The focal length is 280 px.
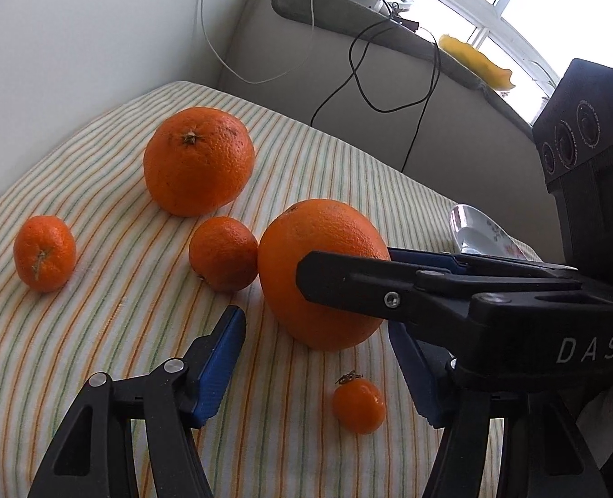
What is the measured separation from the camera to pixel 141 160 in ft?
0.58

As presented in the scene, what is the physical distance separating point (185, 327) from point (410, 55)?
1.713ft

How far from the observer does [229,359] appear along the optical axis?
94 millimetres

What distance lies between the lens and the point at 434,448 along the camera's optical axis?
118 millimetres

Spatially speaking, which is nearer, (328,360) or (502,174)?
(328,360)

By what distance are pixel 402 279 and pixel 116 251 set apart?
0.14 metres

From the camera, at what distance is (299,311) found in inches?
4.41

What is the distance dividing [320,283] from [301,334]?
3.8 centimetres

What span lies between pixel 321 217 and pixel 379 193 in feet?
0.59

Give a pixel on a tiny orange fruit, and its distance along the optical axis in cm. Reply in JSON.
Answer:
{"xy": [360, 407], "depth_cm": 11.0}

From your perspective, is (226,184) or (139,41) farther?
(139,41)

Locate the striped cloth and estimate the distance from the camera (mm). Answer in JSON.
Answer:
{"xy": [96, 336], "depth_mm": 96}

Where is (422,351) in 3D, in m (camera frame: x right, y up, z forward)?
(0.036, -0.033, 0.079)

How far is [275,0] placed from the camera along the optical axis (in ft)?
1.10

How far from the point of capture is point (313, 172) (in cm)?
25.4

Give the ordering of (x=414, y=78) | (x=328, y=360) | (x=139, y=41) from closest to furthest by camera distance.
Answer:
(x=328, y=360) < (x=139, y=41) < (x=414, y=78)

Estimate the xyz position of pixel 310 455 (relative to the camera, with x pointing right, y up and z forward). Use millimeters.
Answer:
(1, -93, 100)

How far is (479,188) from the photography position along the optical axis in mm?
553

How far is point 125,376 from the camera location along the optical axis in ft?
0.30

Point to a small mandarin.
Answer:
[44, 252]
